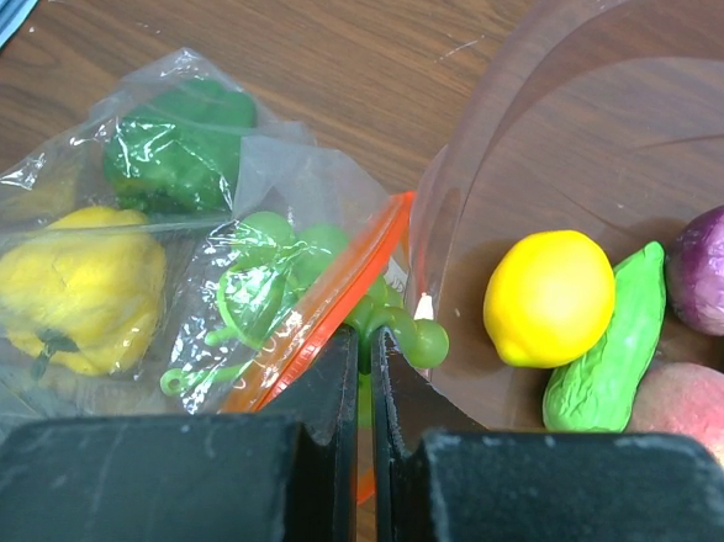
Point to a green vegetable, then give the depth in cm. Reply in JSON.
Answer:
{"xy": [607, 344], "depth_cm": 26.8}

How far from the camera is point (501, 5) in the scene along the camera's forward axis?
362 millimetres

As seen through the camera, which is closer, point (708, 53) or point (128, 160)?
point (128, 160)

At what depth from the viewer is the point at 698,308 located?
0.273 meters

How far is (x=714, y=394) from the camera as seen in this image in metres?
0.247

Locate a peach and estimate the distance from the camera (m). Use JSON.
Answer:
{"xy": [706, 409], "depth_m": 0.244}

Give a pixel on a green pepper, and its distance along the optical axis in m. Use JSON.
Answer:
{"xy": [176, 145], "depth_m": 0.241}

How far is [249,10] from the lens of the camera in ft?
1.151

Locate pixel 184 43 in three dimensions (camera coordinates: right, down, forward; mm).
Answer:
(-125, -160, 343)

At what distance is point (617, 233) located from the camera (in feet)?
1.072

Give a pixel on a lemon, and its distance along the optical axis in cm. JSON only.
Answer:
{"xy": [548, 296], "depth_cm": 24.8}

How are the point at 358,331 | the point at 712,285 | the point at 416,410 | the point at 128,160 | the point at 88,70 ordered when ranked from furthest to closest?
the point at 88,70, the point at 712,285, the point at 128,160, the point at 358,331, the point at 416,410

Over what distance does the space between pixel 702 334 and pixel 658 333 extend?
64 mm

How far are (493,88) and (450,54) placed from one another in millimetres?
143

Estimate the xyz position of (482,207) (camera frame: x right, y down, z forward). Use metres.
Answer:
(0.082, -0.043, 0.327)

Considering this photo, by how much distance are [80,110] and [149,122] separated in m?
0.125

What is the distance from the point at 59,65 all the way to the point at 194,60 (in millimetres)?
93

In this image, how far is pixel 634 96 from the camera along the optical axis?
13.78 inches

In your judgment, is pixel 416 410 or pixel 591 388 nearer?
pixel 416 410

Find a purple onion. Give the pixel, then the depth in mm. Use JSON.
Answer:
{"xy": [717, 270], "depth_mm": 263}

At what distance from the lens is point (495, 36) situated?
0.356 meters

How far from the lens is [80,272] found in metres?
0.244
